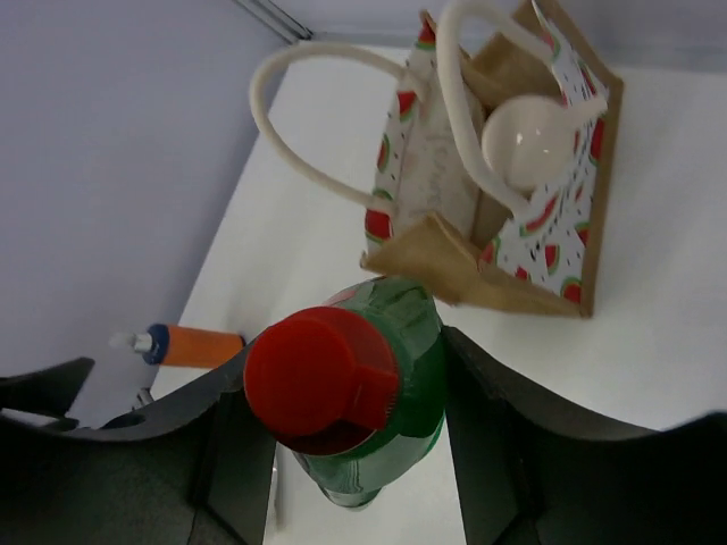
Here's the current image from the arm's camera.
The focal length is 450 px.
The point at 485,240 sits 45.1 cm from the camera.
By my estimate, the orange bottle at pixel 193,341 is 61.8 cm from the camera.
The distance between the lens and the point at 103,346 is 78.5 cm.
Relative to the camera, the point at 169,131 sits at a depth of 71.4 cm.
Of the point at 690,66 and the point at 265,476, nearest the camera position is the point at 265,476.
The point at 600,182 has a depth from the camera of 37.8 cm.
The z-distance from the camera to the point at 507,246 is 29.0 cm.
The actual distance between the point at 600,182 and the orange bottle at pixel 193,341 is close to 53.1 cm.
